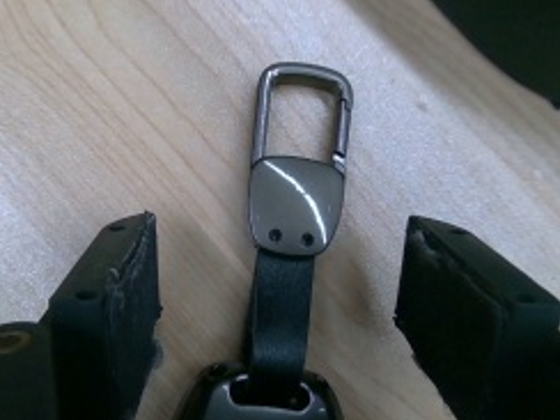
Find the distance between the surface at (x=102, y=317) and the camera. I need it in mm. Approx. 65 mm
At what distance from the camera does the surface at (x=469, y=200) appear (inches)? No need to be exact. Approx. 5 in
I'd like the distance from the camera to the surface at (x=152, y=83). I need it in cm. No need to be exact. Approx. 11 cm
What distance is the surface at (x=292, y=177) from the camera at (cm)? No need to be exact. Approx. 10 cm
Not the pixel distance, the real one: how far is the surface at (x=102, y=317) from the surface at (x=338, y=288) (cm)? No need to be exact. Approx. 6 cm
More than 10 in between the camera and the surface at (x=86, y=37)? Nope
